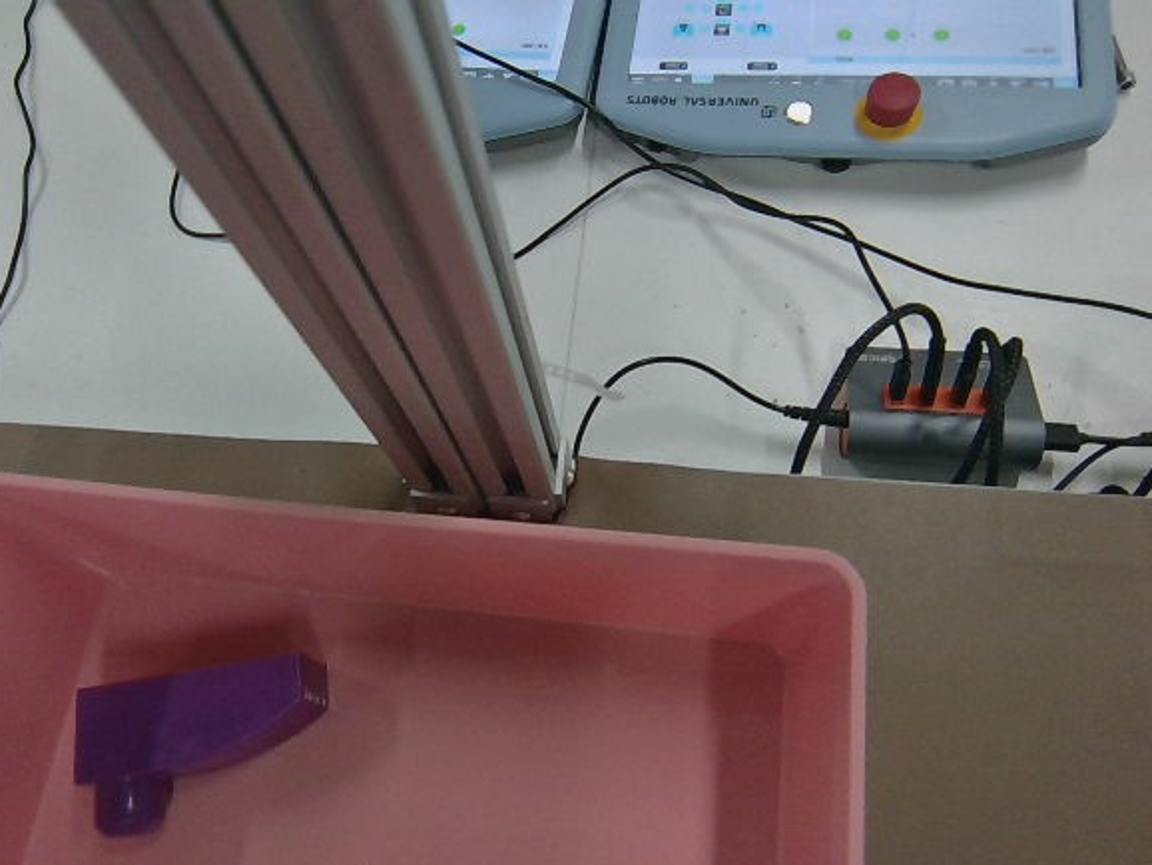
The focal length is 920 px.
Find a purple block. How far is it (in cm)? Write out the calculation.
Position in the image: (148, 732)
Edge pixels: (76, 766), (299, 729)
Apparent size = √((299 - 76)² + (766 - 729)²) = 226 px
True size ≈ 8.5 cm
Distance = focal length · true size / apparent size = 920 · 8.5 / 226 = 34.6 cm
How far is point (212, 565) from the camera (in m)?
0.392
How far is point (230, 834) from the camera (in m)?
0.373
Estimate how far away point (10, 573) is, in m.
0.367
